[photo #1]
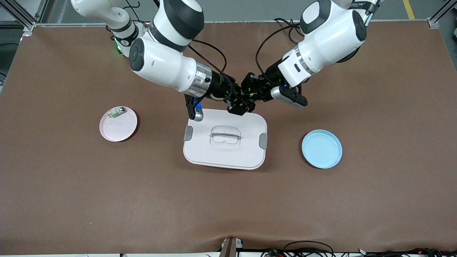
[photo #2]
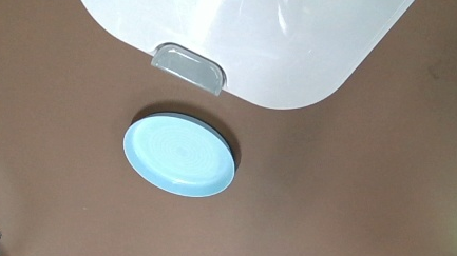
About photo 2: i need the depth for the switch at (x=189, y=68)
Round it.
36 centimeters
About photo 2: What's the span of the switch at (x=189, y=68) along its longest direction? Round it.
7 centimeters
